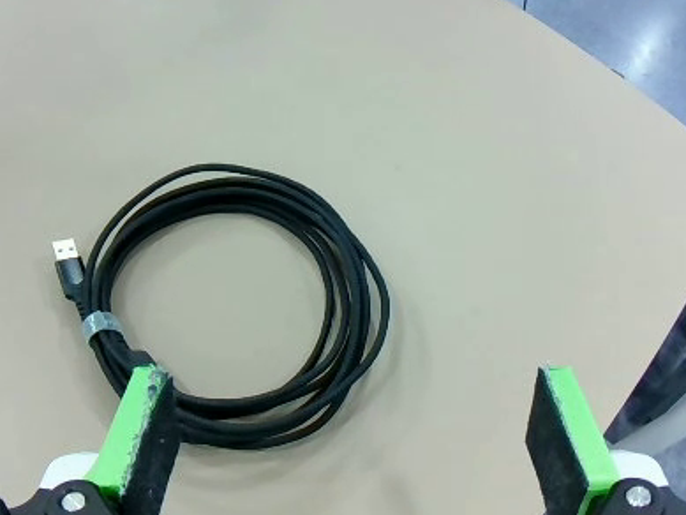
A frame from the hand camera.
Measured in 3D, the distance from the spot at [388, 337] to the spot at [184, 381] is 4.1 in.
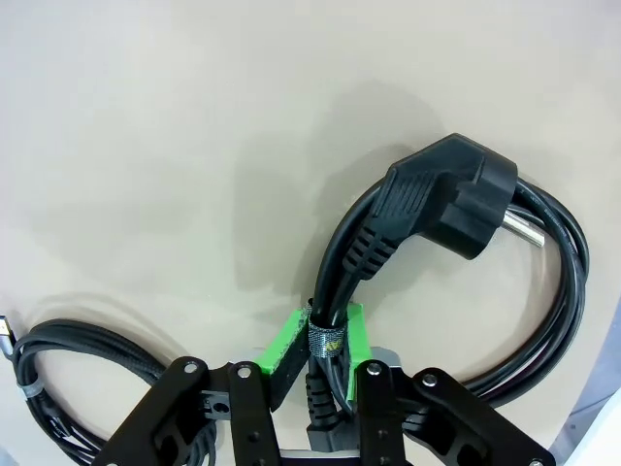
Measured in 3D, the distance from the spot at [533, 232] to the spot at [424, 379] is 3.4 in.
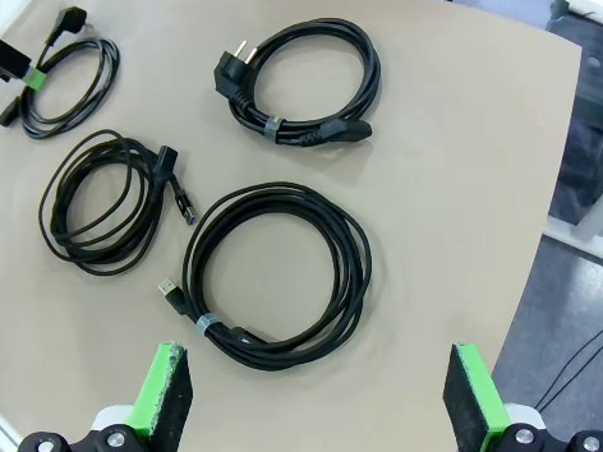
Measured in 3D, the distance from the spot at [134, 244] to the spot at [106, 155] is 4.4 in.
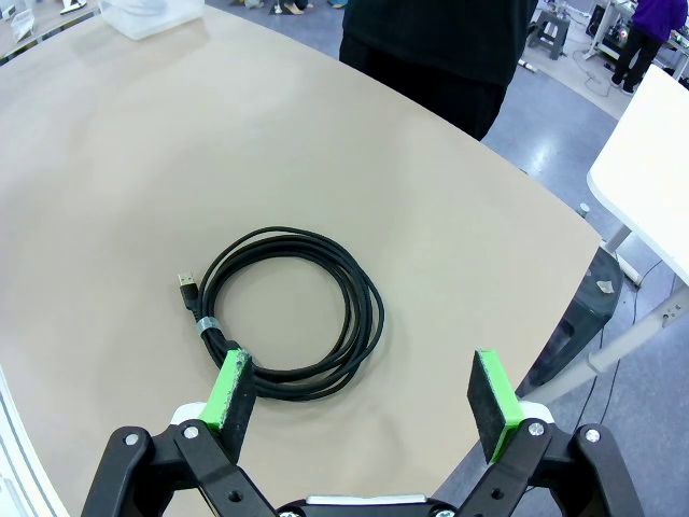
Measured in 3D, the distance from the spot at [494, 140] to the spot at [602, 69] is 95.3 in.
